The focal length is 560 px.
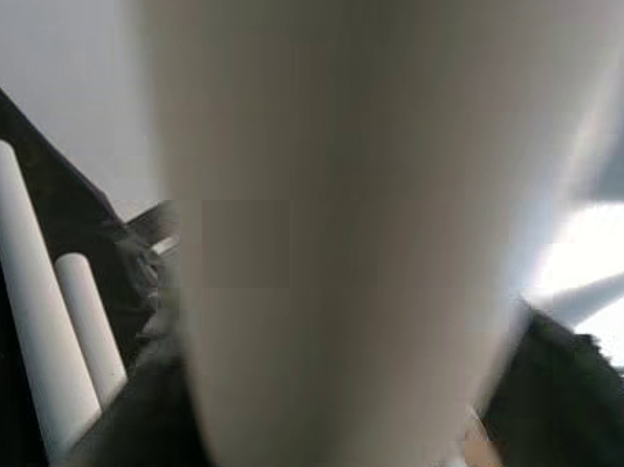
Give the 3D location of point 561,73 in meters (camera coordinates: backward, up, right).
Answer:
(-0.057, 0.016, 0.025)

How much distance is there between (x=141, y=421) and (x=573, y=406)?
2.01 inches

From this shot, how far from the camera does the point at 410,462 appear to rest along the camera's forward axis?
65 mm

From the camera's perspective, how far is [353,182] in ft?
0.190

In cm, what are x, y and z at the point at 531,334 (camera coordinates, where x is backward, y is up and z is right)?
(-7.6, -1.4, 3.0)

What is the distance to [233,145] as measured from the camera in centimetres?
6.1

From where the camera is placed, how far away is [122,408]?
0.065 m

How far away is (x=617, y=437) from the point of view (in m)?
0.062

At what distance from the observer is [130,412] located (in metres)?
0.064

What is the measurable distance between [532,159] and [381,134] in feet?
0.056

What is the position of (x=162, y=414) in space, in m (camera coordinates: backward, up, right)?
(-0.063, -0.021, -0.017)

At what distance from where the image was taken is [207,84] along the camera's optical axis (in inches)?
2.35

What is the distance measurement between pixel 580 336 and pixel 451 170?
0.112 ft

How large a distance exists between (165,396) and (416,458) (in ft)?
0.100

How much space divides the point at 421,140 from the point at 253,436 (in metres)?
0.037

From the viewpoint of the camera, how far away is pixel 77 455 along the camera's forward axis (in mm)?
60

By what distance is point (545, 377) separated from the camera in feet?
0.234
